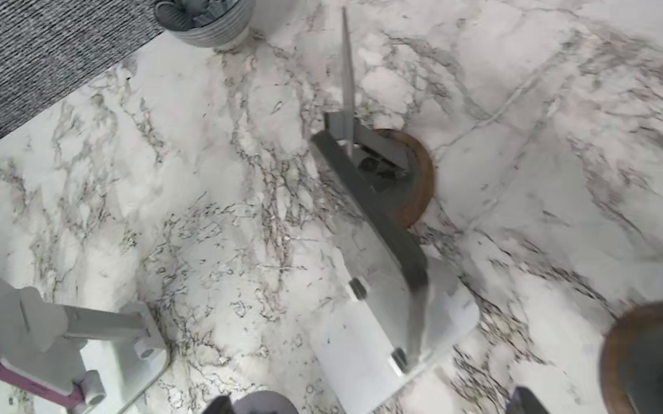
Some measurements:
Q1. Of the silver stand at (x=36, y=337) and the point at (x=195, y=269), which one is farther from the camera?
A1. My answer is the point at (x=195, y=269).

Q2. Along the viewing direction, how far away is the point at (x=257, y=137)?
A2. Approximately 39.2 cm.

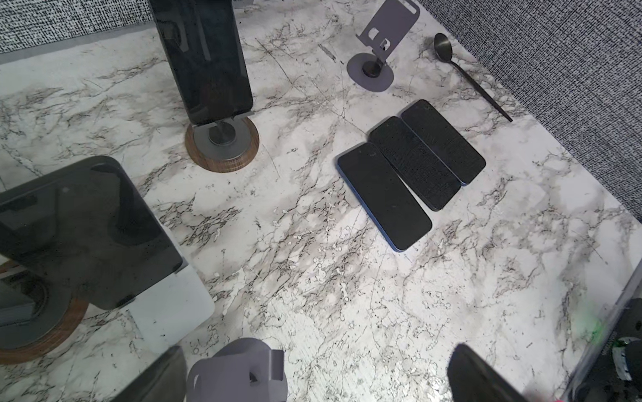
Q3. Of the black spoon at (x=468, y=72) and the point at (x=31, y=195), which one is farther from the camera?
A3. My answer is the black spoon at (x=468, y=72).

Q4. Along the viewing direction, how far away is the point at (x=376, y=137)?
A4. Approximately 42.6 cm.

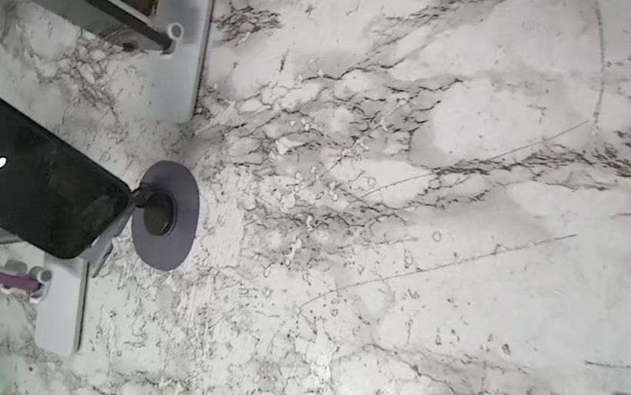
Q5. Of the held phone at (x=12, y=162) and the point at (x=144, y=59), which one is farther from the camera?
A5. My answer is the point at (x=144, y=59).

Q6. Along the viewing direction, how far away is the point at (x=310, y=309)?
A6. Approximately 34.9 cm.

